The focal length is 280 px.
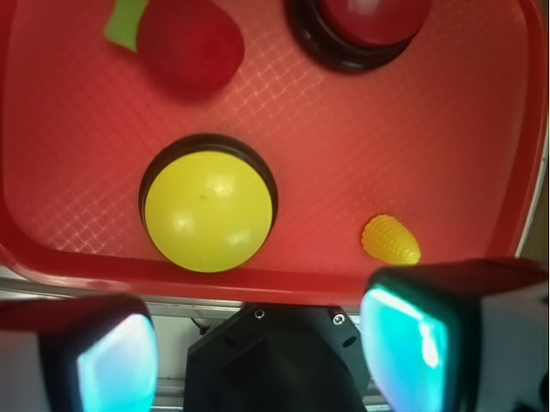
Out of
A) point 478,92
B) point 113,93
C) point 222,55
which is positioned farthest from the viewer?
point 478,92

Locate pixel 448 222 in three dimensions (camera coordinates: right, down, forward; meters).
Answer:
(0.147, 0.010, 0.216)

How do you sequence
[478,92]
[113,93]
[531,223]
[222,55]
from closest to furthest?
[222,55]
[113,93]
[478,92]
[531,223]

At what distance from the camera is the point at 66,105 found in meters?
0.15

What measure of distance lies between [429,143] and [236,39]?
0.15 m

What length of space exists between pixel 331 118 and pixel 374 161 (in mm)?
43

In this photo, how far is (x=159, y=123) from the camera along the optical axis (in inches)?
6.49

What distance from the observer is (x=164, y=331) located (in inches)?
7.90

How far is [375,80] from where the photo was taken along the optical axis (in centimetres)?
17.7

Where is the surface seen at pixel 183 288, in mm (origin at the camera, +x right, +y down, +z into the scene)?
(-50, 50, 180)

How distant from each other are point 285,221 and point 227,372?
0.11 meters

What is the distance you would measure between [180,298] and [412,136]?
0.19m

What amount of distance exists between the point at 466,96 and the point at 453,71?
0.069 ft

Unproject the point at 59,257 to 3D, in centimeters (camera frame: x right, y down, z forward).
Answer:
(-12.7, 3.0, 17.2)

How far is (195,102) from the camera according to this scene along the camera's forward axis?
165 millimetres

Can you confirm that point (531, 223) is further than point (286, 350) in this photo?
Yes

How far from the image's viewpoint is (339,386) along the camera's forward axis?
6.71 inches

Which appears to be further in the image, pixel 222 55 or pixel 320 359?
pixel 320 359

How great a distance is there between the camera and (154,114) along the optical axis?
16.3 centimetres

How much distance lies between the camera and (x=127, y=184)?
6.75 inches

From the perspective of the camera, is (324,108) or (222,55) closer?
(222,55)

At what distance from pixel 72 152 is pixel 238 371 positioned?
17.2cm

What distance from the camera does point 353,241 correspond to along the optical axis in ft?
0.68
